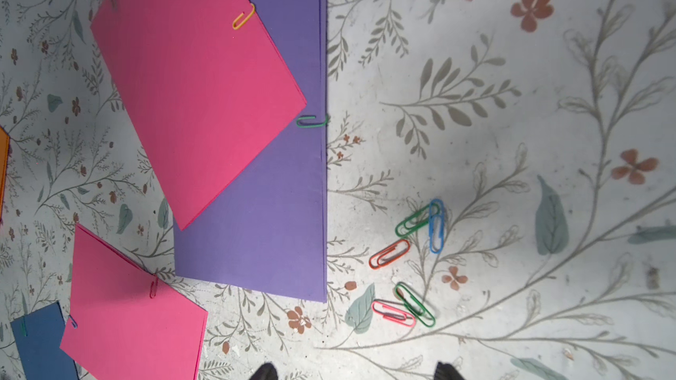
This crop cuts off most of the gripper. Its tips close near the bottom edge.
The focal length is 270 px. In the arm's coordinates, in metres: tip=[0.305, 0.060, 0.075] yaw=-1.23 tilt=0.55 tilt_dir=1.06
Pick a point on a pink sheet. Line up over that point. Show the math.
Pink sheet: at (188, 98)
Spot straight below the gripper: (403, 313)
Offset right in the image: about -0.171 m
Offset up in the image: about 0.137 m
Image right, in the arm's axes = (cos(yaw), sin(yaw)) = (cos(-1.23), sin(-1.23)) = (0.334, -0.942)
Image up, in the arm's axes = (-sin(yaw), cos(yaw)) = (0.942, 0.334)
Move = offset right * image right + offset up * image up = -0.171 * (0.334, -0.942) + 0.137 * (0.942, 0.334) = (0.072, 0.207) m
Goal = tip + move = (0.305, 0.060) + (0.072, 0.207) = (0.377, 0.267) m
Length of the move = sqrt(0.072^2 + 0.207^2) = 0.219 m
Lined up before the move (within 0.02 m)? 0.219 >= 0.02, so no
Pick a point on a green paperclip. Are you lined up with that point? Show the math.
Green paperclip: at (312, 120)
Spot straight below the gripper: (403, 313)
Offset right in the image: about -0.060 m
Offset up in the image: about 0.109 m
Image right, in the arm's axes = (cos(yaw), sin(yaw)) = (cos(-1.23), sin(-1.23)) = (0.334, -0.942)
Image up, in the arm's axes = (-sin(yaw), cos(yaw)) = (0.942, 0.334)
Move = offset right * image right + offset up * image up = -0.060 * (0.334, -0.942) + 0.109 * (0.942, 0.334) = (0.083, 0.093) m
Goal = tip + move = (0.305, 0.060) + (0.083, 0.093) = (0.388, 0.153) m
Length of the move = sqrt(0.083^2 + 0.093^2) = 0.125 m
Lined up (within 0.02 m)? 0.125 >= 0.02, so no
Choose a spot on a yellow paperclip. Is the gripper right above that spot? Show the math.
Yellow paperclip: at (246, 18)
Spot straight below the gripper: (403, 313)
Offset right in the image: about -0.108 m
Offset up in the image: about 0.176 m
Image right, in the arm's axes = (cos(yaw), sin(yaw)) = (cos(-1.23), sin(-1.23)) = (0.334, -0.942)
Image up, in the arm's axes = (-sin(yaw), cos(yaw)) = (0.942, 0.334)
Move = offset right * image right + offset up * image up = -0.108 * (0.334, -0.942) + 0.176 * (0.942, 0.334) = (0.130, 0.161) m
Goal = tip + move = (0.305, 0.060) + (0.130, 0.161) = (0.435, 0.221) m
Length of the move = sqrt(0.130^2 + 0.161^2) = 0.207 m
Lined up (within 0.02 m)? 0.207 >= 0.02, so no
